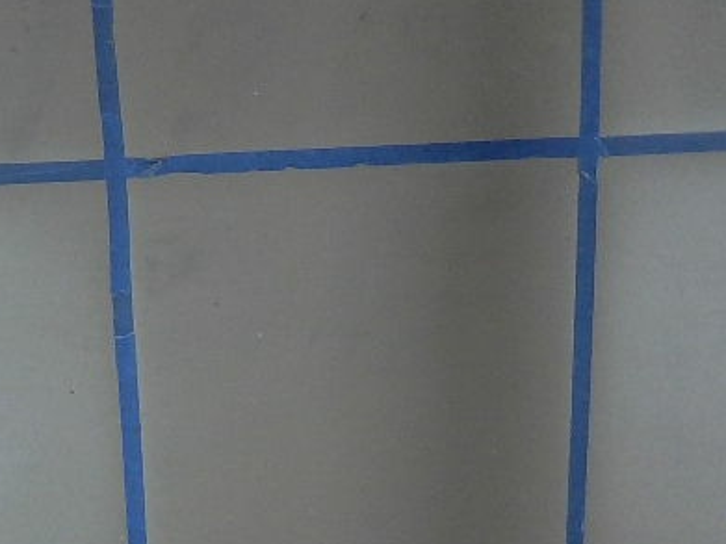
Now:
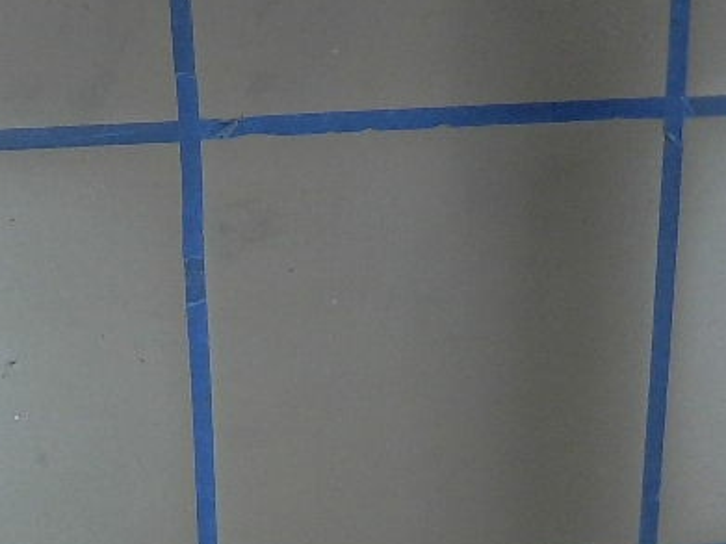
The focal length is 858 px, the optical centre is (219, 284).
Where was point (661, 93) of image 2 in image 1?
[575, 133]
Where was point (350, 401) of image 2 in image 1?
[276, 432]
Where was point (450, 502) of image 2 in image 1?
[377, 531]
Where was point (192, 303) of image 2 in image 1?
[120, 336]
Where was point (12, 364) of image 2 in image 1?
out of view
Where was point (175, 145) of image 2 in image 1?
[101, 183]
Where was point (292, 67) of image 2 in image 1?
[214, 108]
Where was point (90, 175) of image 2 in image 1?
[18, 212]
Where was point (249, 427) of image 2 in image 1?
[178, 458]
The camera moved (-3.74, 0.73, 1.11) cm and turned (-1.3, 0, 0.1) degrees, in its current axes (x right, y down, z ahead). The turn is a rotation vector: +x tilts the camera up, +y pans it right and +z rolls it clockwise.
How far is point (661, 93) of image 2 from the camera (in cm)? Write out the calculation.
Match in image 1: (575, 133)
Lens distortion: small
Corrected for the turn = (575, 133) rotated by (1.3, 0, -0.1) degrees = (576, 112)
Shift in x = 576 - 661 = -85 px
Pixels from centre = 576 - 219 = 357 px
Depth = (focal length * move right - pixels from centre * move ahead) / shift = (858 * (-3.74) - 357 * 1.11) / (-85) = (-3208.92 - 396.27) / (-85) = -3605.19 / (-85) = 42.4 cm
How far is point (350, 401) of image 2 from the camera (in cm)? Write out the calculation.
Match in image 1: (276, 432)
Lens distortion: small
Corrected for the turn = (276, 432) rotated by (1.3, 0, -0.1) degrees = (276, 412)
Shift in x = 276 - 350 = -74 px
Pixels from centre = 276 - 219 = 57 px
Depth = (focal length * move right - pixels from centre * move ahead) / shift = (858 * (-3.74) - 57 * 1.11) / (-74) = (-3208.92 - 63.27) / (-74) = -3272.19 / (-74) = 44.2 cm
